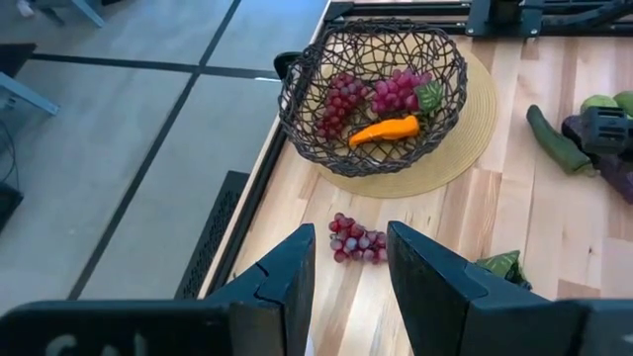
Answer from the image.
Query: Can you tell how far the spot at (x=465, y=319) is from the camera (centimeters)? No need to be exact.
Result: Around 6 cm.
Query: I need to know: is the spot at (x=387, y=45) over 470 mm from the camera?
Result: Yep
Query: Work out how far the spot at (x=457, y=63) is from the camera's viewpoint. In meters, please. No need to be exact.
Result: Roughly 0.51 m from the viewpoint.
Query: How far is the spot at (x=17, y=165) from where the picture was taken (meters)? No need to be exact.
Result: 2.27 m, roughly.
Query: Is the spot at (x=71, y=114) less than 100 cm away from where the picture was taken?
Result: Nope
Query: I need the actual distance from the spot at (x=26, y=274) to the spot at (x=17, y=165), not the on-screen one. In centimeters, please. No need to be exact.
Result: Around 92 cm, point to point.
